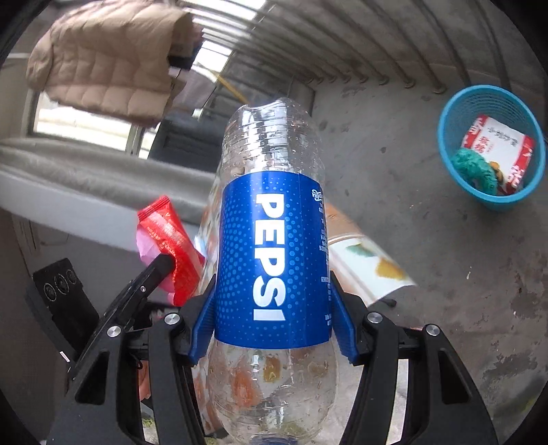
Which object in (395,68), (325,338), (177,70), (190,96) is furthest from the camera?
(190,96)

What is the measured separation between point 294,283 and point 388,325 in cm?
4.4

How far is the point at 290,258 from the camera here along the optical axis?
0.088 metres

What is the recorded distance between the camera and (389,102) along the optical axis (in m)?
0.641

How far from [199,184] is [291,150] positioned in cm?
102.3

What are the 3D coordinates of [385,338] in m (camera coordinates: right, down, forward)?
(0.042, 0.041, 0.062)

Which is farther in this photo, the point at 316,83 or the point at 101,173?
the point at 316,83

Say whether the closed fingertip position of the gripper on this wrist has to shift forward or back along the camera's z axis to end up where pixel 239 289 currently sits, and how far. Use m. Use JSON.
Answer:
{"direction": "back", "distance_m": 0.043}

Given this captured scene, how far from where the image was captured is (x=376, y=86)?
709mm

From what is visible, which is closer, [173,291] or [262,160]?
[262,160]

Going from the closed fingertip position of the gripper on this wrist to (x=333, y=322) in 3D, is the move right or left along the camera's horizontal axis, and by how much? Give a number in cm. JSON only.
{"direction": "right", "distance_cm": 2.9}

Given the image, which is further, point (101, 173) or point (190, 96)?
point (190, 96)

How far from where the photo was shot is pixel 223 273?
94 millimetres

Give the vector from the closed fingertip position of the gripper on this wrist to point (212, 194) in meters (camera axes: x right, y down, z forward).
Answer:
(-0.188, -0.135, 0.514)

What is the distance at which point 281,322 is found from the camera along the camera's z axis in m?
0.079

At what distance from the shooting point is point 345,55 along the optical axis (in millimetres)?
693

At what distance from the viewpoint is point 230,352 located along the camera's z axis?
8.0 cm

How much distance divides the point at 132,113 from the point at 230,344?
0.994m

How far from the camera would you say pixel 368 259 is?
17.0cm

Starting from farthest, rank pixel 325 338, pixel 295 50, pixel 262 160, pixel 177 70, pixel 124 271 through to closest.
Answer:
1. pixel 124 271
2. pixel 295 50
3. pixel 177 70
4. pixel 262 160
5. pixel 325 338

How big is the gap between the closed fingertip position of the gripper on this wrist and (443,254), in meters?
0.534

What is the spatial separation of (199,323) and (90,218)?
4.403 ft

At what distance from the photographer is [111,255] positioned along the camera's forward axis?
65.72 inches

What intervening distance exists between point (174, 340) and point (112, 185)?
3.839ft

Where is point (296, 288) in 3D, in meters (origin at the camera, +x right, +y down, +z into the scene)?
(0.010, 0.026, 0.084)

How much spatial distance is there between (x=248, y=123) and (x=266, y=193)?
0.182 ft

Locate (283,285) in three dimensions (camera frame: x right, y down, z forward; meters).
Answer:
(0.005, 0.025, 0.084)
